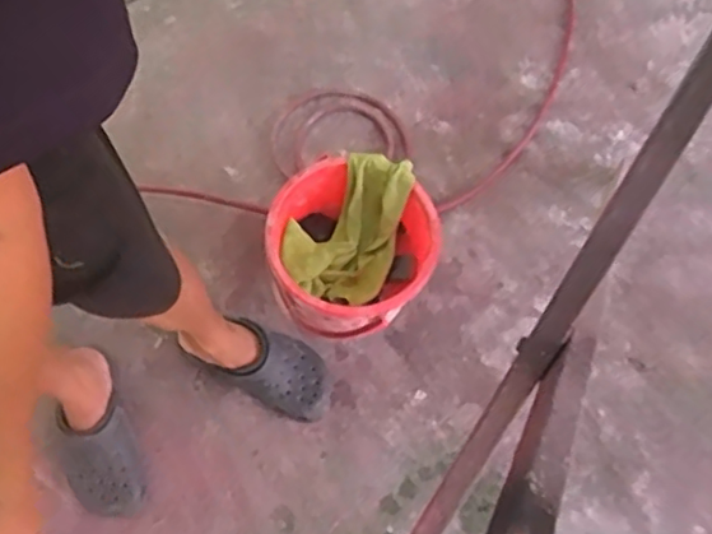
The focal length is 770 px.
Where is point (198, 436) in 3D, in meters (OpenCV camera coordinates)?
(-0.257, 0.273, 1.235)

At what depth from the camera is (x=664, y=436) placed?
1.273 meters

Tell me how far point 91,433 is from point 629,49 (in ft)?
4.038

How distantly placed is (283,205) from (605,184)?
0.631m

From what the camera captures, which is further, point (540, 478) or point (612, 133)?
point (612, 133)

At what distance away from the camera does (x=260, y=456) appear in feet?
3.998

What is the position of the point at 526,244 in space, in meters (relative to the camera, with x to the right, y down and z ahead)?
(0.296, -0.041, 1.378)

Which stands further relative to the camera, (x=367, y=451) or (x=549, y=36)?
(x=549, y=36)

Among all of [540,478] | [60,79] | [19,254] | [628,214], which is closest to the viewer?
[60,79]

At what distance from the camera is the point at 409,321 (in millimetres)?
1319

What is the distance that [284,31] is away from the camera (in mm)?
1570

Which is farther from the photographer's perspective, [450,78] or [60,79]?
[450,78]

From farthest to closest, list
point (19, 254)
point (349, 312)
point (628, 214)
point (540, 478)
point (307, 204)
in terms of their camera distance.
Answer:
point (307, 204)
point (349, 312)
point (628, 214)
point (540, 478)
point (19, 254)

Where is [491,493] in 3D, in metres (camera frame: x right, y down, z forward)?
(0.204, 0.347, 1.201)

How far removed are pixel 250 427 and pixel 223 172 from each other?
0.455 m

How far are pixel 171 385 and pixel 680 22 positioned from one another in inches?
47.14

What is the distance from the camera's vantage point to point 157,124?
4.691 ft

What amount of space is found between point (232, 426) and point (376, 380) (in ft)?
0.807

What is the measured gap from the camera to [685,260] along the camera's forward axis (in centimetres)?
139.1

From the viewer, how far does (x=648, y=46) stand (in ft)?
5.088

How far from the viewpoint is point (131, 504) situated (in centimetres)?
114.2

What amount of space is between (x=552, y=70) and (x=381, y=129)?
349mm

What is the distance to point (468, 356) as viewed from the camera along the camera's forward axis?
1297 millimetres
